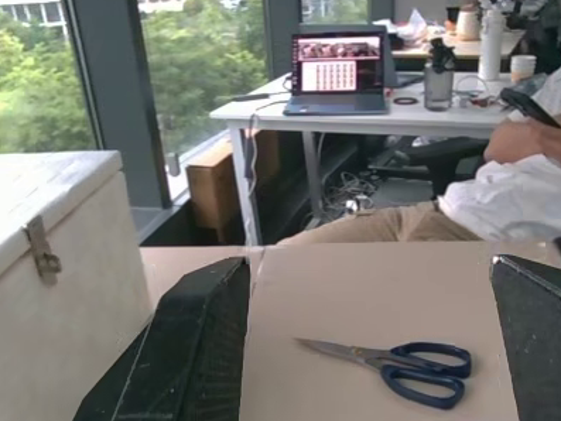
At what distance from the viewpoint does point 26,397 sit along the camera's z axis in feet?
1.13

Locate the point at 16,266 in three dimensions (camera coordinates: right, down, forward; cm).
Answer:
(-15.9, 3.4, 34.6)

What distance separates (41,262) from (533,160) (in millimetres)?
948

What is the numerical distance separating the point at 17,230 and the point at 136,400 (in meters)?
0.32

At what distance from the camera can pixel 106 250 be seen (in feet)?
1.53

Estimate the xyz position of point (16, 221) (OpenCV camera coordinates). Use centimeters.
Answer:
(-16.5, 0.7, 36.1)

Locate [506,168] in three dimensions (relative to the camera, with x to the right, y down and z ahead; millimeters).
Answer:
(447, -82, 1078)

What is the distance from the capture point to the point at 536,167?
103.7 centimetres

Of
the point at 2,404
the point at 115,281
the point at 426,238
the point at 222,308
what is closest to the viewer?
the point at 222,308

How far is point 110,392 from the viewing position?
0.215ft

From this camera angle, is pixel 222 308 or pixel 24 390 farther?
pixel 24 390

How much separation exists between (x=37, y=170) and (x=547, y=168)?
895mm

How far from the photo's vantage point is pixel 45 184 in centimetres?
42.0

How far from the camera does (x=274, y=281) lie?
0.66 metres

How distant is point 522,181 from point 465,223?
132 millimetres

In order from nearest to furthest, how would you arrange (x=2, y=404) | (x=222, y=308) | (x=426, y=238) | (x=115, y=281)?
(x=222, y=308)
(x=2, y=404)
(x=115, y=281)
(x=426, y=238)

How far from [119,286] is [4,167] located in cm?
13.0

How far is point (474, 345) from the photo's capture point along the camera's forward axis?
0.51 m

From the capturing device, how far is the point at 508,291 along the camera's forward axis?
9.3 centimetres

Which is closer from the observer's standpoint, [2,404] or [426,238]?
[2,404]

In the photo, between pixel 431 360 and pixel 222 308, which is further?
pixel 431 360

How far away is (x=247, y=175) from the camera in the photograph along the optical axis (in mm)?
1706

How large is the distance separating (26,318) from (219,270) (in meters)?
0.30
